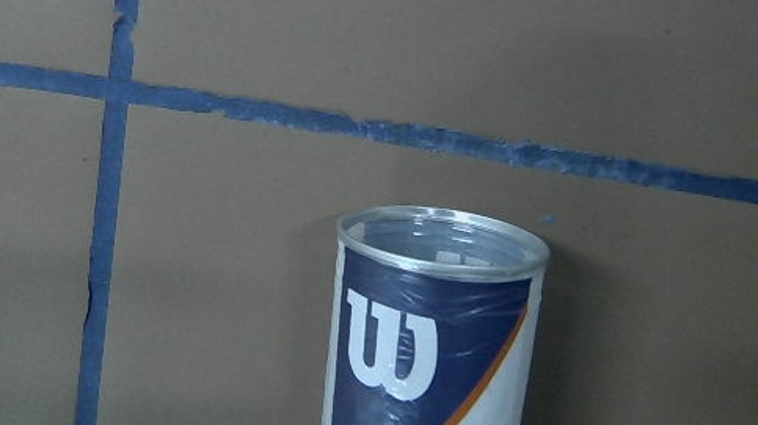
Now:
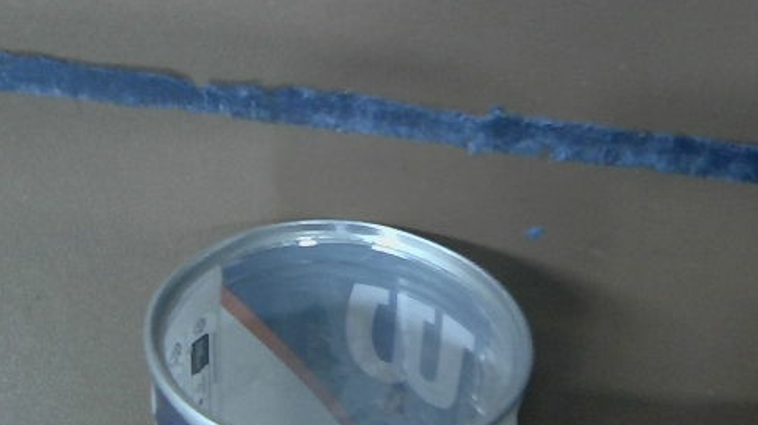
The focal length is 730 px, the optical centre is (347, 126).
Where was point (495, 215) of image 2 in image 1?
[524, 207]
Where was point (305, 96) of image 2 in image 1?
[416, 129]
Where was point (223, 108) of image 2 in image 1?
[369, 135]
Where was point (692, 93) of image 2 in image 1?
[635, 134]
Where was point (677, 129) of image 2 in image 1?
[628, 156]
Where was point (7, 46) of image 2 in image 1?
[251, 95]
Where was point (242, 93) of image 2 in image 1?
[381, 126]
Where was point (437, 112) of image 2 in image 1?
[491, 141]
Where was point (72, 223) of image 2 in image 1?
[270, 205]
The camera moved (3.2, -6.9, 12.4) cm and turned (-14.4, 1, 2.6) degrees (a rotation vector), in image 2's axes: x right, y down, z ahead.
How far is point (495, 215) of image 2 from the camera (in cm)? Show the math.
Match in image 1: (524, 207)
Lens distortion: small
With the camera's turn undone = (524, 207) rotated by (14.4, -1, -2.6) degrees = (511, 15)
Parallax in y = 15 - 215 = -200 px
Pixels from centre = 15 - 126 = -111 px
Depth = (focal length * move down - pixels from centre * move ahead) / parallax = (730 * (-6.9) - (-111) * 12.4) / (-200) = (-5037 - (-1376.4)) / (-200) = -3660.6 / (-200) = 18.3 cm
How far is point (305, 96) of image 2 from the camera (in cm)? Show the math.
Match in image 1: (416, 129)
Lens distortion: small
With the camera's turn undone = (416, 129) rotated by (14.4, -1, -2.6) degrees = (401, -61)
Parallax in y = -61 - 96 = -157 px
Pixels from centre = -61 - 126 = -187 px
Depth = (focal length * move down - pixels from centre * move ahead) / parallax = (730 * (-6.9) - (-187) * 12.4) / (-157) = (-5037 - (-2318.8)) / (-157) = -2718.2 / (-157) = 17.3 cm
